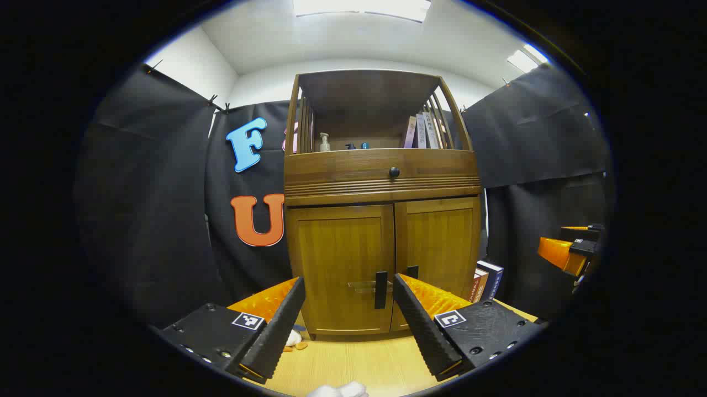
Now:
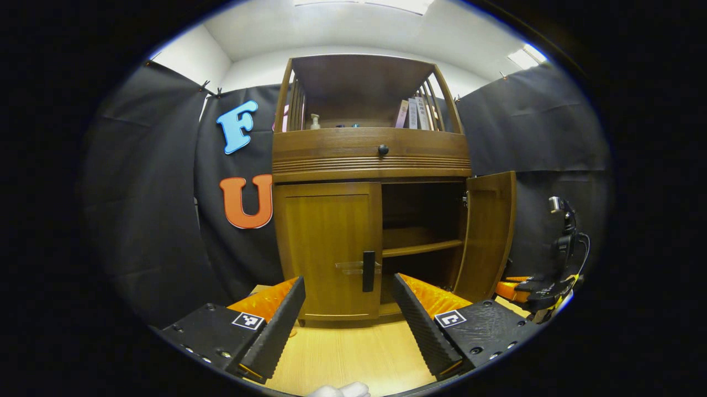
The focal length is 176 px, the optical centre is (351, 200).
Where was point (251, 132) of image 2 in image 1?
[261, 150]
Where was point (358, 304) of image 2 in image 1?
[370, 320]
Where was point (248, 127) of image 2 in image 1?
[258, 145]
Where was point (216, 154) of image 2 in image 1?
[227, 172]
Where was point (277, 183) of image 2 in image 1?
[290, 206]
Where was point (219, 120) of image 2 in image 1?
[228, 137]
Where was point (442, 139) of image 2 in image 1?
[451, 157]
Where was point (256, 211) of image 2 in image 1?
[267, 229]
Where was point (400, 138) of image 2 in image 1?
[410, 159]
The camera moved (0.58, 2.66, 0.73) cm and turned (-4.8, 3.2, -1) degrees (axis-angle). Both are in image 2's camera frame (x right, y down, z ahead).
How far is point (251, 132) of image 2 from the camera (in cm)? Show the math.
Match in image 1: (261, 150)
Lens distortion: too large to triangulate
Estimated depth ≈ 73.8 cm
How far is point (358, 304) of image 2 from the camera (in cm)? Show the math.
Match in image 1: (370, 320)
Lens distortion: too large to triangulate
Estimated depth ≈ 43.8 cm
